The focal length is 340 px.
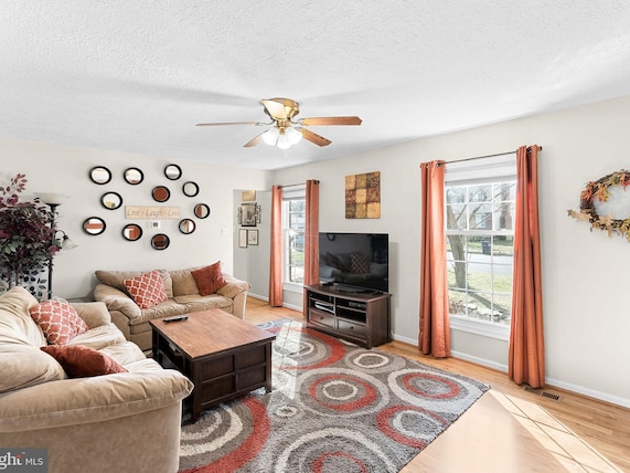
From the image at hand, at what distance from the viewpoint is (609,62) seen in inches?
81.0

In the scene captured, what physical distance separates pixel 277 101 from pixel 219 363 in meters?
2.06

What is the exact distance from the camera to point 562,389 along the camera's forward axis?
2.92 meters

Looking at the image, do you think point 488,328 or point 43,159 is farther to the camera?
point 43,159

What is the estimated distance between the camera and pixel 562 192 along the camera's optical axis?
2.89 m

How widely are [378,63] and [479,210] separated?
216 cm

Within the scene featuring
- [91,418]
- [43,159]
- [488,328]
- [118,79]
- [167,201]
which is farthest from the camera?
[167,201]

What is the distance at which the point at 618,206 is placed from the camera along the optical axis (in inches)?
102

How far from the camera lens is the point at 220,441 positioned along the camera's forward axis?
225 cm

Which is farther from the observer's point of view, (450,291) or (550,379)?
(450,291)

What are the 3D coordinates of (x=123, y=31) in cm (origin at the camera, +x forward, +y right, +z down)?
(179, -99, -106)

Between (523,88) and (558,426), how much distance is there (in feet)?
8.03

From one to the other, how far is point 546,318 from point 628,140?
1576mm

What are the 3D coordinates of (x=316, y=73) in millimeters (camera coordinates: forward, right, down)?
(2227, 10, -1062)

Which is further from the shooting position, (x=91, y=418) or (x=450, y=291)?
(x=450, y=291)

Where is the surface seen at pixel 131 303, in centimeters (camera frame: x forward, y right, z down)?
(389, -205, 75)

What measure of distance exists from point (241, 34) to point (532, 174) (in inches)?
104

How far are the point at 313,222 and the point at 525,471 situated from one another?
3915mm

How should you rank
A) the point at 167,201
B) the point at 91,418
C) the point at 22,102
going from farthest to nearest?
the point at 167,201 → the point at 22,102 → the point at 91,418

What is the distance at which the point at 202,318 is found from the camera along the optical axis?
345 centimetres

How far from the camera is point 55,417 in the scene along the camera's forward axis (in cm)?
150

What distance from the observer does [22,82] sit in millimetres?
2420

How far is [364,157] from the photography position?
4.55 meters
